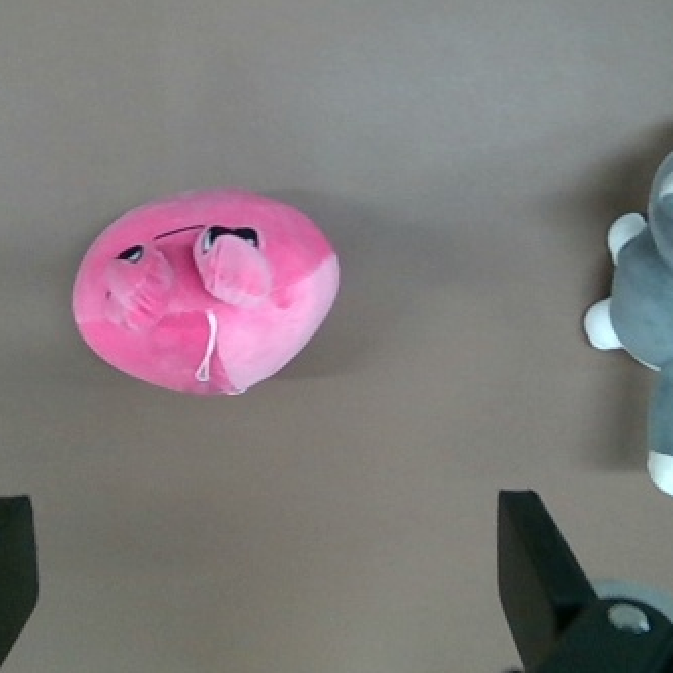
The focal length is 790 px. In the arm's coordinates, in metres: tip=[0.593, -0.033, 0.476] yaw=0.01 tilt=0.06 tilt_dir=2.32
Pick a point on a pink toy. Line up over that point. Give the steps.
Pink toy: at (203, 288)
Going straight down, the gripper lands at: (322, 269)
Offset right in the image ~ -0.071 m
Offset up in the image ~ -0.002 m
Image right, in the arm's axes = (cos(yaw), sin(yaw)) = (cos(0.01), sin(0.01)) = (1.000, 0.010)
Image up, in the arm's axes = (-sin(yaw), cos(yaw)) = (-0.010, 1.000)
Move = offset right * image right + offset up * image up = -0.071 * (1.000, 0.010) + (-0.002) * (-0.010, 1.000) = (-0.071, -0.003) m
Goal = tip + move = (0.593, -0.033) + (-0.071, -0.003) = (0.522, -0.036) m
Length of the move = sqrt((-0.071)**2 + (-0.003)**2) = 0.071 m
Lined up to begin with (within 0.02 m)? 0.071 >= 0.02, so no
